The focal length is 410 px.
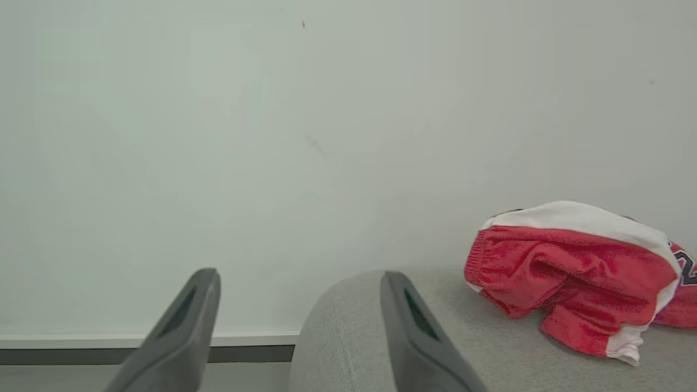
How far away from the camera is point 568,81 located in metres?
0.691

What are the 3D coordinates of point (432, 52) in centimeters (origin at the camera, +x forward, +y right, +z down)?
(64.3, 11.9, -20.6)

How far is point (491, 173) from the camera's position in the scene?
0.722m

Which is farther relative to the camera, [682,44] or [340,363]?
[682,44]

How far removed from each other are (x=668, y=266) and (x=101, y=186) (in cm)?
70.0

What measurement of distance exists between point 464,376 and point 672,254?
1.105ft

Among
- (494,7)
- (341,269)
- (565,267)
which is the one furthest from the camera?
(341,269)

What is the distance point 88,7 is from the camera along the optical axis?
54.3 cm

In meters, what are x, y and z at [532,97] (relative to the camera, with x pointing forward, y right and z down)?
(0.691, 0.283, -0.150)

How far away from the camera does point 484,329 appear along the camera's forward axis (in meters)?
0.352

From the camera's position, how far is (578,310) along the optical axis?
1.124 feet

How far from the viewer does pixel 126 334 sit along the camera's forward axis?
0.702m

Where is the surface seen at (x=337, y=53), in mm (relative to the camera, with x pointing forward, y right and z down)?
(620, -18, -202)

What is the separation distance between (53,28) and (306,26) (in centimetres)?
34.5

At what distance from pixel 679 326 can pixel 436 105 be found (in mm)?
431

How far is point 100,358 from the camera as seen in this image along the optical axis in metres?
0.706

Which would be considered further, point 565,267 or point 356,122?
point 356,122

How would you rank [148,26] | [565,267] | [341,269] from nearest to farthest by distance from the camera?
[565,267] → [148,26] → [341,269]

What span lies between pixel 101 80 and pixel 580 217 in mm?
610

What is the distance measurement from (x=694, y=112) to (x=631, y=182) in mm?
144

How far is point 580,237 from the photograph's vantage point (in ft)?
1.075

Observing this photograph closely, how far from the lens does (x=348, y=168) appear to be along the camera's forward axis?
0.678 metres

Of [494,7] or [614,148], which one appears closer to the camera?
[494,7]
